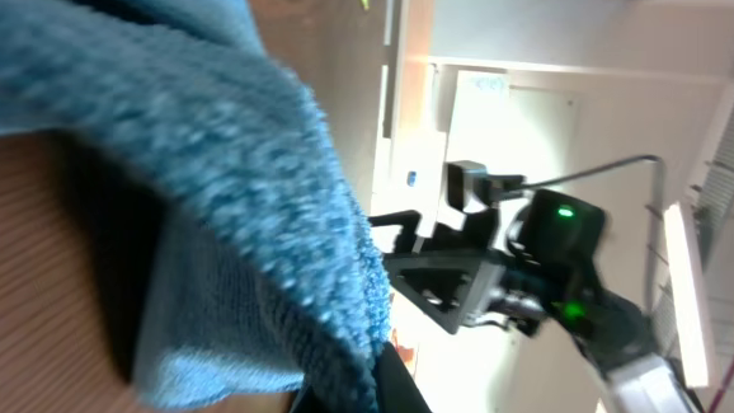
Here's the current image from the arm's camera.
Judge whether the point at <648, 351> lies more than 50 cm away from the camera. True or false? false
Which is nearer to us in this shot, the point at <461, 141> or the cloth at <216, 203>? the cloth at <216, 203>
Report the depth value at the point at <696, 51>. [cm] about 277.4 cm
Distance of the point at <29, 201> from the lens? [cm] about 12.4 cm
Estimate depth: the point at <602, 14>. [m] about 2.866 m
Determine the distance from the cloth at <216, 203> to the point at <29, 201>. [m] about 0.078 m
